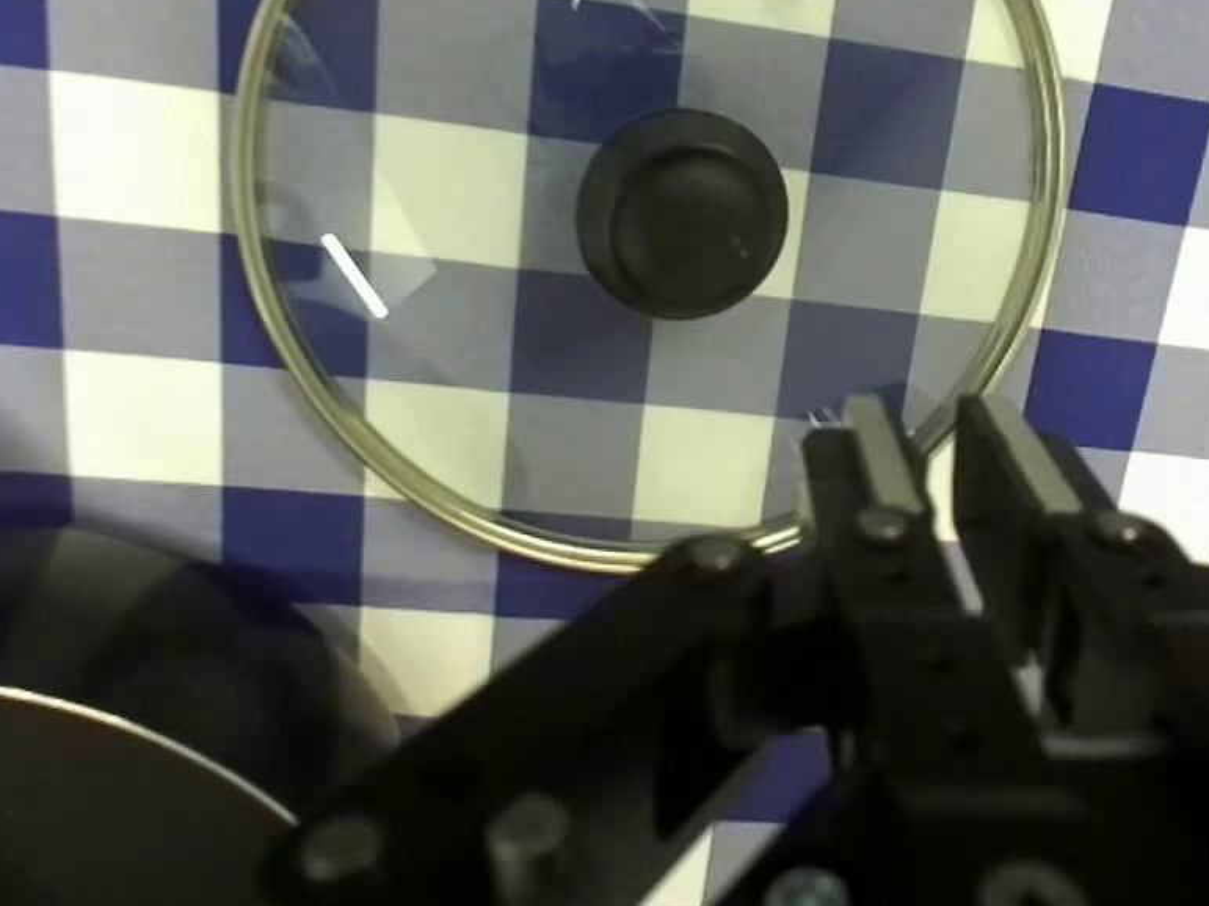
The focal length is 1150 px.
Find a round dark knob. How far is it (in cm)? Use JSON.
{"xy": [684, 210], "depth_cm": 30.4}
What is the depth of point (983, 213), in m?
0.371
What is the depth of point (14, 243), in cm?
33.7
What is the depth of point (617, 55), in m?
0.341
